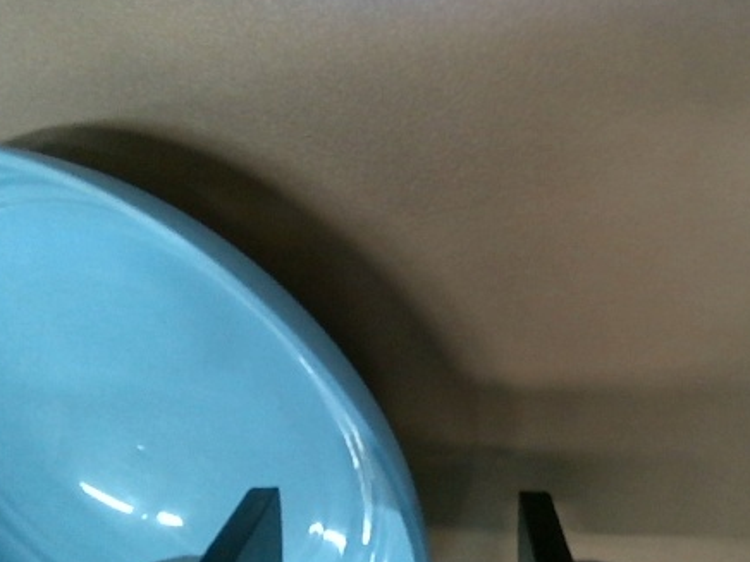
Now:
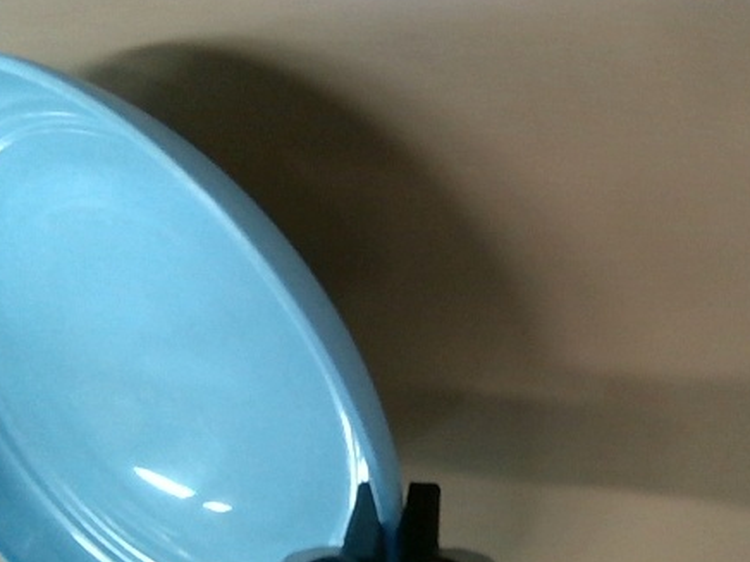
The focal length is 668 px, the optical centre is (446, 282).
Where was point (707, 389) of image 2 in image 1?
[615, 382]
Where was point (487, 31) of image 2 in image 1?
[336, 9]
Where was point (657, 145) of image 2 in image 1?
[528, 119]
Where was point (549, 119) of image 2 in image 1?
[413, 100]
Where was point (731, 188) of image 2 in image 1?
[611, 160]
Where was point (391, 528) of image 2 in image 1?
on the gripper
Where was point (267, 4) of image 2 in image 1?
out of view
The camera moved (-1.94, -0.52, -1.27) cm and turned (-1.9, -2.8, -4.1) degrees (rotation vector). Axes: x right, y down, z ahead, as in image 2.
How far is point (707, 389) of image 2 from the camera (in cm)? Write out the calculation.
In image 1: (615, 382)
Lens distortion: small
With the camera's turn undone = (615, 382) rotated by (1.9, 2.8, 4.1) degrees = (642, 374)
Shift in x = 642 - 707 = -65 px
Pixels from centre = 642 - 446 = 196 px
Depth = (focal length * move right - pixels from centre * move ahead) / shift = (668 * (-1.94) - 196 * (-1.27)) / (-65) = (-1295.92 - (-248.92)) / (-65) = -1047 / (-65) = 16.1 cm
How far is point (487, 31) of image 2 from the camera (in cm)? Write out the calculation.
In image 1: (336, 9)
Lens distortion: small
With the camera's turn undone = (336, 9) rotated by (1.9, 2.8, 4.1) degrees = (389, -22)
Shift in x = 389 - 487 = -98 px
Pixels from centre = 389 - 446 = -57 px
Depth = (focal length * move right - pixels from centre * move ahead) / shift = (668 * (-1.94) - (-57) * (-1.27)) / (-98) = (-1295.92 - 72.39) / (-98) = -1368.31 / (-98) = 14.0 cm
